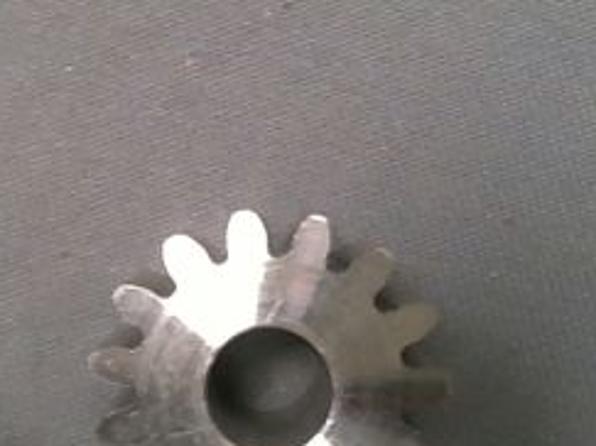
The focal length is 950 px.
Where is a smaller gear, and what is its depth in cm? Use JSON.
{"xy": [268, 388], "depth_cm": 12.1}
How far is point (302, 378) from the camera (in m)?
0.12
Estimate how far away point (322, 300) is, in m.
0.11
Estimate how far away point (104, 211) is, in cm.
13.4
